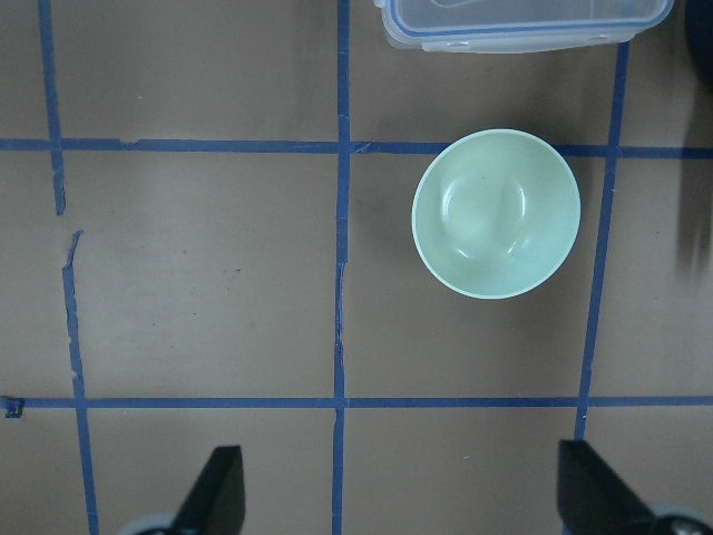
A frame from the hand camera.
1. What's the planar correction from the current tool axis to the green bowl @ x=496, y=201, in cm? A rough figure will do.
right: 11 cm, then up: 8 cm
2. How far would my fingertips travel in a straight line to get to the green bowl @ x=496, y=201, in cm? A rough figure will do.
~34 cm
